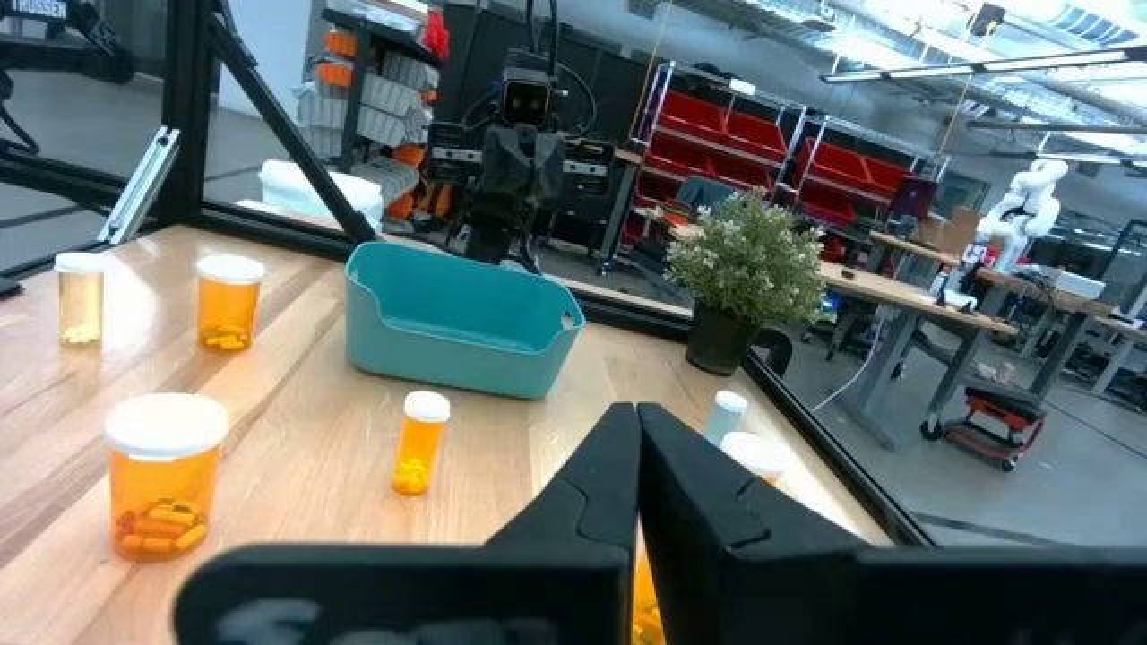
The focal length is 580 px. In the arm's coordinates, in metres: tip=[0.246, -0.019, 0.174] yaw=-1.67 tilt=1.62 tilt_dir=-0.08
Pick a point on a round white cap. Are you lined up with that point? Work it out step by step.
Round white cap: pixel (162, 427)
Going straight down, the gripper lands: below the image
Error right in the image ~ -0.168 m
Error up in the image ~ 0.129 m
Image right, in the arm's axes = (cos(yaw), sin(yaw)) = (cos(-1.67), sin(-1.67)) = (-0.099, -0.995)
Image up, in the arm's axes = (-sin(yaw), cos(yaw)) = (0.995, -0.099)
Move = error right * image right + error up * image up = -0.168 * (-0.099, -0.995) + 0.129 * (0.995, -0.099) = (0.145, 0.154) m
Target = tip + move = (0.246, -0.019) + (0.145, 0.154) = (0.391, 0.135) m
Distance to move = sqrt(0.145**2 + 0.154**2) = 0.212 m
Lined up (within 0.02 m)? 0.212 >= 0.02, so no
